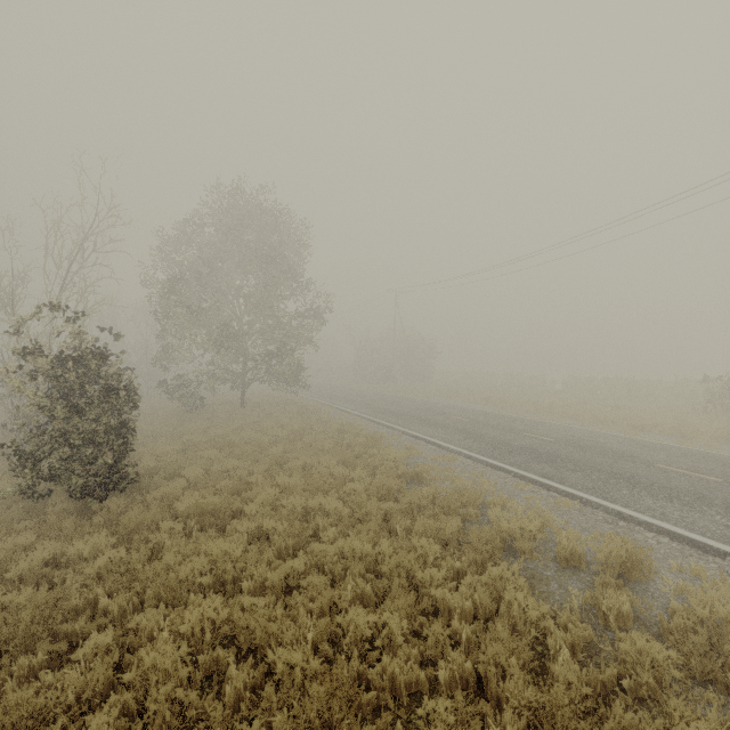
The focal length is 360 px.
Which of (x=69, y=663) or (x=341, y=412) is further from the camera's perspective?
(x=341, y=412)

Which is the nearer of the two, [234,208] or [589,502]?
[589,502]

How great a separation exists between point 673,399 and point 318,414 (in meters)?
23.6

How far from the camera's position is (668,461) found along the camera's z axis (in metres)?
11.0

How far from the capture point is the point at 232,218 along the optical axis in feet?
66.5

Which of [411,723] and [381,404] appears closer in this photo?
[411,723]

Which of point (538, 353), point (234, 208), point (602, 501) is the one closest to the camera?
point (602, 501)

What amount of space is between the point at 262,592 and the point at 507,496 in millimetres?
6383

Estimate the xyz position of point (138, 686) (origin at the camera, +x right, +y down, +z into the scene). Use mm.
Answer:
(-2424, 3438, 3908)

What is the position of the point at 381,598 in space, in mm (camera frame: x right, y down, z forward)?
(255, 3597, 5629)

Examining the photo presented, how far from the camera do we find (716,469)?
33.6ft

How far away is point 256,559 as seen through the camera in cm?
630

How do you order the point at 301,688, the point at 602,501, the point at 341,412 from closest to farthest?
the point at 301,688
the point at 602,501
the point at 341,412

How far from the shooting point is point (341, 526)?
778 centimetres

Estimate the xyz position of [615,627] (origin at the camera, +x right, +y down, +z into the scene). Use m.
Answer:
(3.19, 3.35, 4.66)

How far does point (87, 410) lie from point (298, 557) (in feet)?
20.7

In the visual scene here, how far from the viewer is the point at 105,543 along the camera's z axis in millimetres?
6785

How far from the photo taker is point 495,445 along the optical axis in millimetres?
13617

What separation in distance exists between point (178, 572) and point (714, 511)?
35.0 feet

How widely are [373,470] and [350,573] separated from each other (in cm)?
579

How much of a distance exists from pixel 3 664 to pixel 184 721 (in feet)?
7.86
